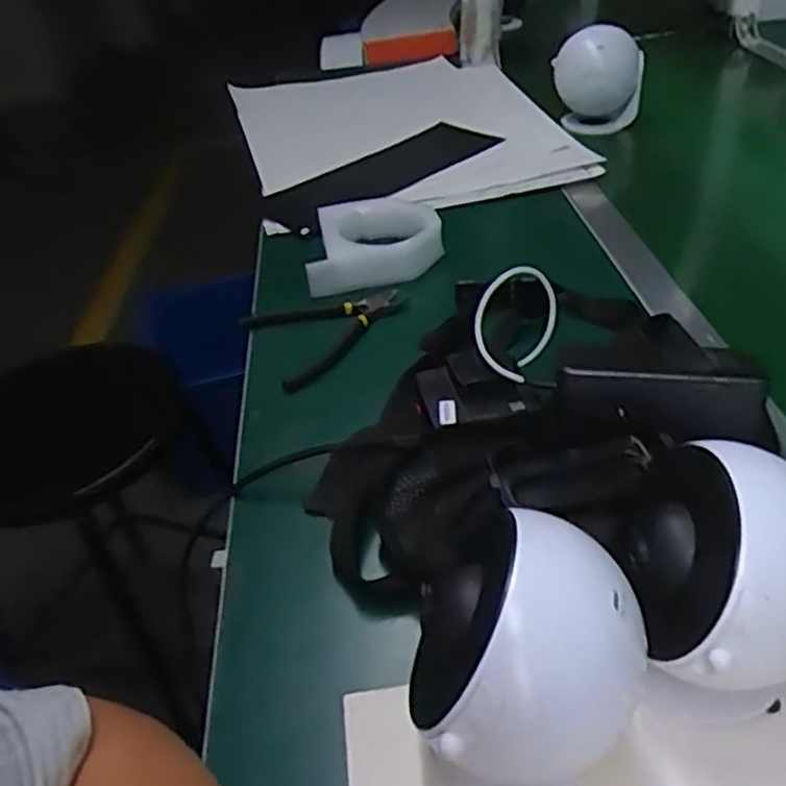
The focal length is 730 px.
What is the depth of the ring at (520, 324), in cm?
51.3
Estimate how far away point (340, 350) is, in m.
0.63
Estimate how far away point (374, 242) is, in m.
0.71
